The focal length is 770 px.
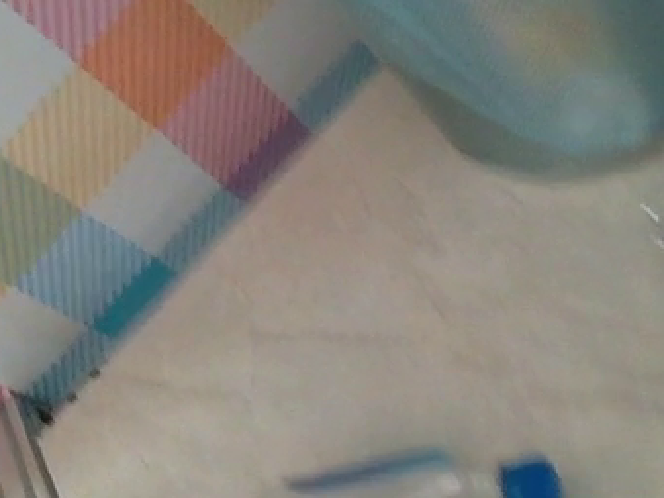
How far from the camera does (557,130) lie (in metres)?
0.431

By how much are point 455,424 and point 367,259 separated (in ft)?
0.445

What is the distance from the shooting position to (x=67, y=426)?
611 mm

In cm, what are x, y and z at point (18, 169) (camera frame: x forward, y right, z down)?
(55.6, -23.2, -5.9)

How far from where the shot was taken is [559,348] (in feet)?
1.436

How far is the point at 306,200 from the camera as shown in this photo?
0.588 metres

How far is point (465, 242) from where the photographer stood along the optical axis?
0.500 meters

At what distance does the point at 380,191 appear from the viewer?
555mm

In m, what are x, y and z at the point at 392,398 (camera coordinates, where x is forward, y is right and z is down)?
(0.475, 0.037, 0.092)

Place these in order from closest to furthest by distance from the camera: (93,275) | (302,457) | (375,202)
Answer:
1. (302,457)
2. (375,202)
3. (93,275)

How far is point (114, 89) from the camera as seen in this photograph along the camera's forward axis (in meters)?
0.564

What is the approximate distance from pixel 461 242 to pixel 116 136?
0.276 metres

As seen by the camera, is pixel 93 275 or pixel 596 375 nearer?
pixel 596 375

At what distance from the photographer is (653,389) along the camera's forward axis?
403 mm

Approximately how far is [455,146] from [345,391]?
0.175 metres

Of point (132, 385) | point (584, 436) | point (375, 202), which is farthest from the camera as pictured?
point (132, 385)

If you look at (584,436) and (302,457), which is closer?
(584,436)

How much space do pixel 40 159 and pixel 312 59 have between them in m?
0.237

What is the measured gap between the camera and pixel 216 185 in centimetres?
66.4

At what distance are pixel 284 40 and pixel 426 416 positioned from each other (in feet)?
1.074

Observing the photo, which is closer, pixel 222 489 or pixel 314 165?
pixel 222 489

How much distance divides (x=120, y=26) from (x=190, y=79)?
73 millimetres

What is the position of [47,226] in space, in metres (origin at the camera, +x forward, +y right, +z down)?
(0.596, -0.225, -0.018)
